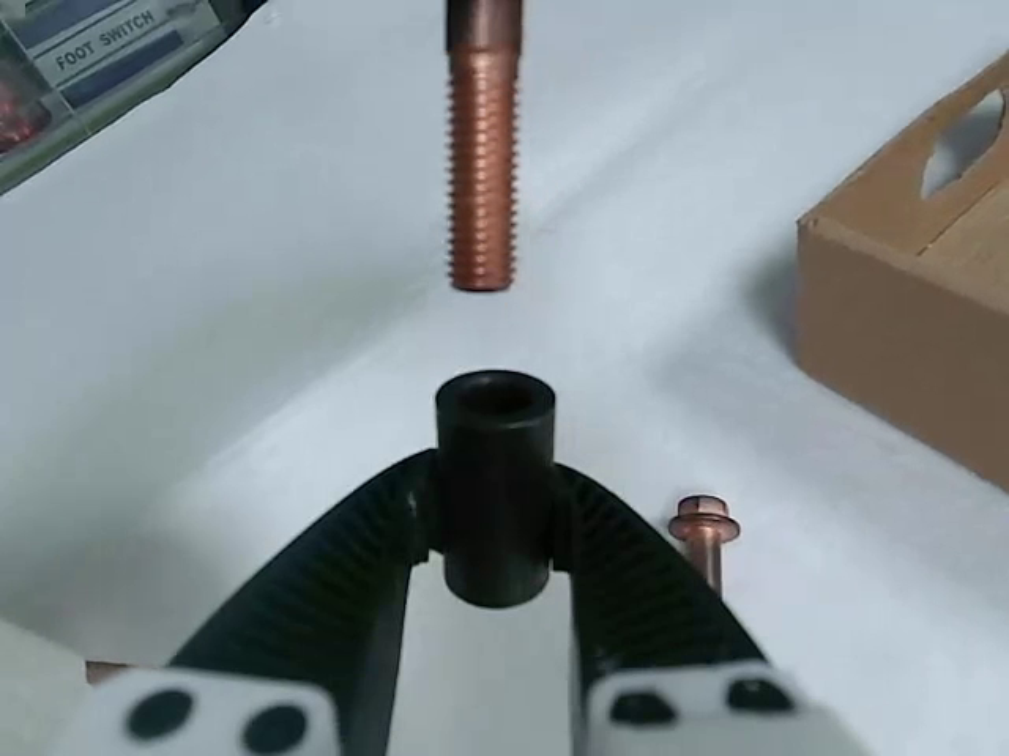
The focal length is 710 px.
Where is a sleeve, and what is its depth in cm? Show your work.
Pixel: (495, 481)
Opposite edges: (476, 605), (508, 372)
Size in pixels = √((508 - 476)² + (605 - 372)²) = 235 px
Actual size ≈ 4.4 cm
Depth = focal length × actual size / size in pixels = 710 × 4.4 / 235 = 13.3 cm
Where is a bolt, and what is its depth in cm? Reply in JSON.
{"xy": [481, 174], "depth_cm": 9.2}
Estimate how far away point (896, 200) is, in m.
0.249
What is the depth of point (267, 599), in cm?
9.4
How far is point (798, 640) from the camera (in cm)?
19.3
